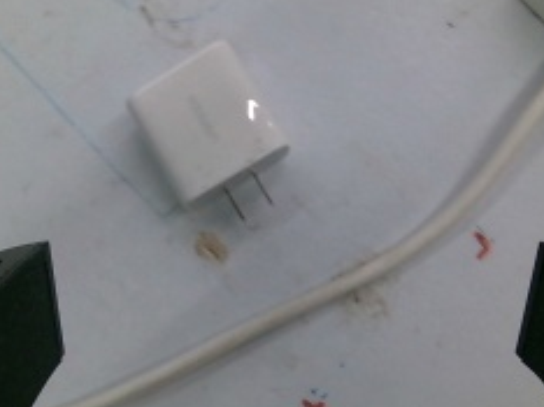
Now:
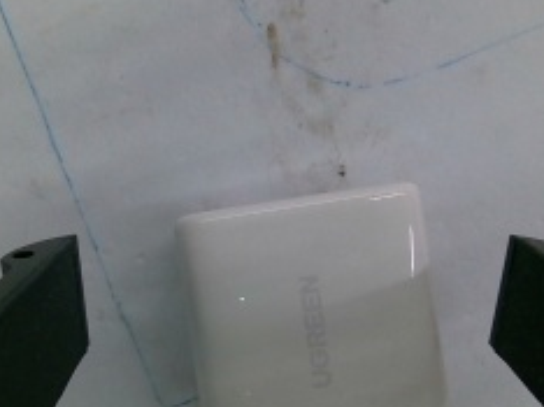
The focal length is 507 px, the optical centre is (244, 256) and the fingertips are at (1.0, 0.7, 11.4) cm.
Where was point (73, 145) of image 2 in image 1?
[69, 104]
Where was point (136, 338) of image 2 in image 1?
[133, 186]
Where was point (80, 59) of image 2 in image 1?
[56, 62]
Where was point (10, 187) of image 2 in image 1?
[42, 138]
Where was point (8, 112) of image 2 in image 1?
[30, 103]
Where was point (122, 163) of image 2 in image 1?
[95, 103]
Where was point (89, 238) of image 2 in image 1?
[92, 146]
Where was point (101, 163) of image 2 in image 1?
[86, 108]
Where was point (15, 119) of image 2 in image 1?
[35, 105]
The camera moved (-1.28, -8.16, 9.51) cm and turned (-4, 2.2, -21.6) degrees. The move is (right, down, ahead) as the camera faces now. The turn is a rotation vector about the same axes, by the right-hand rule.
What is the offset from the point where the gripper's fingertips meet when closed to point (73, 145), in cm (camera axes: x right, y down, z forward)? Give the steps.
In image 1: (69, 104)
Lens distortion: small
With the camera's turn undone = (69, 104) rotated by (4, -2.2, 21.6) degrees = (120, 3)
Parallax in y = 3 - 145 = -142 px
Pixels from centre = 3 - 256 = -253 px
Depth = (focal length * move down - pixels from centre * move ahead) / parallax = (507 * (-8.16) - (-253) * 9.51) / (-142) = (-4137.12 - (-2406.03)) / (-142) = -1731.09 / (-142) = 12.2 cm
Right of the camera = (x - centre x) * depth / focal length = (73 - 244) * 12.2 / 507 = -4.1 cm
Down from the camera = (y - centre y) * depth / focal length = (145 - 256) * 12.2 / 507 = -2.7 cm
From the fingertips = (right, down, depth) - fingertips = (-4.1, -2.7, 12.2) - (1.0, 0.7, 11.4) = (-5.1, -3.4, 0.8) cm
If I closed now, would that point be between the fingertips? no
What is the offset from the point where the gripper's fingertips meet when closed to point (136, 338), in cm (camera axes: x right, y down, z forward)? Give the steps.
In image 1: (133, 186)
Lens distortion: small
With the camera's turn undone = (133, 186) rotated by (4, -2.2, 21.6) degrees = (152, 109)
Parallax in y = 109 - 338 = -229 px
Pixels from centre = 109 - 256 = -147 px
Depth = (focal length * move down - pixels from centre * move ahead) / parallax = (507 * (-8.16) - (-147) * 9.51) / (-229) = (-4137.12 - (-1397.97)) / (-229) = -2739.15 / (-229) = 12.0 cm
Right of the camera = (x - centre x) * depth / focal length = (136 - 244) * 12.0 / 507 = -2.6 cm
Down from the camera = (y - centre y) * depth / focal length = (338 - 256) * 12.0 / 507 = 1.9 cm
From the fingertips = (right, down, depth) - fingertips = (-2.6, 1.9, 12.0) - (1.0, 0.7, 11.4) = (-3.6, 1.2, 0.6) cm
If I closed now, would that point be between the fingertips? maybe
